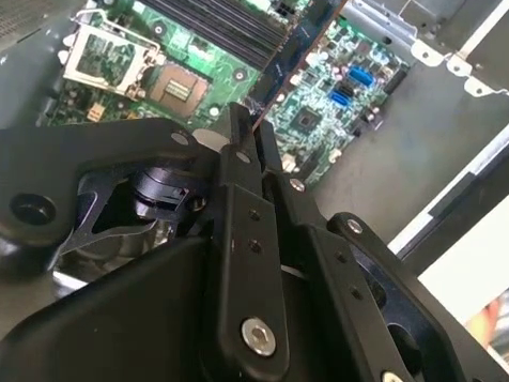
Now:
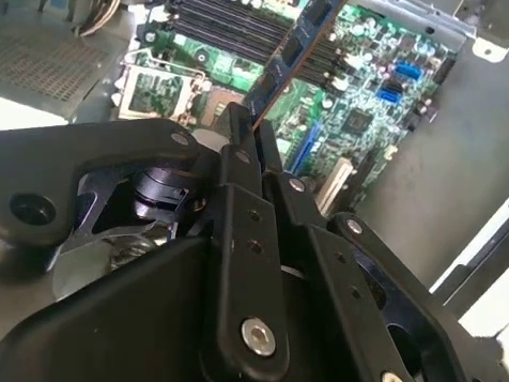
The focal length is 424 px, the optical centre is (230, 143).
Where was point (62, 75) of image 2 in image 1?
[1, 15]
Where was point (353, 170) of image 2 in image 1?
[295, 168]
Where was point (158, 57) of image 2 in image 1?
[114, 21]
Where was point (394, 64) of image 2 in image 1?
[348, 68]
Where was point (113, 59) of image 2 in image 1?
[64, 13]
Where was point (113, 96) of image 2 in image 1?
[60, 54]
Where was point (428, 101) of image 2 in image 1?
[376, 109]
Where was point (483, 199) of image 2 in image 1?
[409, 208]
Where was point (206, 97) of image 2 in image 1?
[159, 71]
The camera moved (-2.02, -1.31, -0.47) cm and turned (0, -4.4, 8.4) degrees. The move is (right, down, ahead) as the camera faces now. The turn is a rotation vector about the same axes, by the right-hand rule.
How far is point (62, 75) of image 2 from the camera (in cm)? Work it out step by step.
Match in image 1: (1, 15)
Lens distortion: small
With the camera's turn undone = (1, 15) rotated by (0, 4.4, -8.4) degrees = (26, 51)
Disparity in x = 26 − 62 = -36 px
Pixels from centre = 26 − 230 = -204 px
Depth = (focal length × move right − pixels from centre × move ahead) ÷ disparity = (424 × (-2.02) − (-204) × (-0.47)) ÷ (-36) = (-856.48 − 95.88) ÷ (-36) = -952.36 ÷ (-36) = 26.5 cm
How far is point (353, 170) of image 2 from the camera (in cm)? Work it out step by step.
Match in image 1: (295, 168)
Lens distortion: small
With the camera's turn undone = (295, 168) rotated by (0, 4.4, -8.4) degrees = (332, 156)
Disparity in x = 332 − 353 = -21 px
Pixels from centre = 332 − 230 = 102 px
Depth = (focal length × move right − pixels from centre × move ahead) ÷ disparity = (424 × (-2.02) − 102 × (-0.47)) ÷ (-21) = (-856.48 − (-47.94)) ÷ (-21) = -808.54 ÷ (-21) = 38.5 cm
